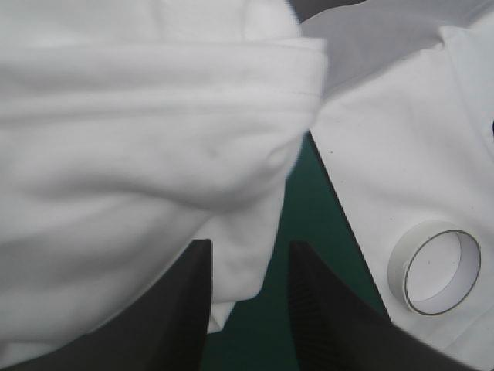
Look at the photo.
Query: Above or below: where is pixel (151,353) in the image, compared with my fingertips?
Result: below
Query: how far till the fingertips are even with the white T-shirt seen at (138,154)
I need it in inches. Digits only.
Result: 2.3
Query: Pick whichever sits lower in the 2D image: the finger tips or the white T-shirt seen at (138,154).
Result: the finger tips
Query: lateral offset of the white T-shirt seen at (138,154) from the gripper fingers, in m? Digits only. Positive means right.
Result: -0.050
